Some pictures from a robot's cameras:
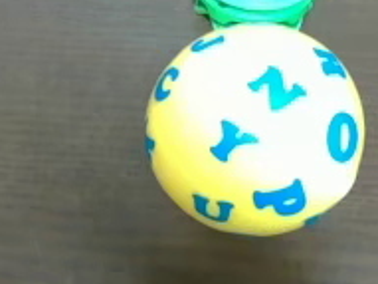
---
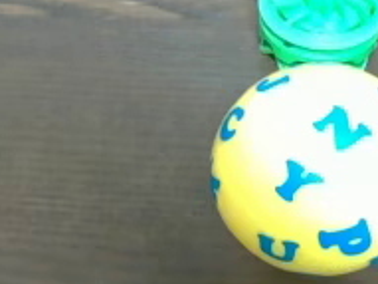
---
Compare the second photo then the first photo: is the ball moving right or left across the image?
left
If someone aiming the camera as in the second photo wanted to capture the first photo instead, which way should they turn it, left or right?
right
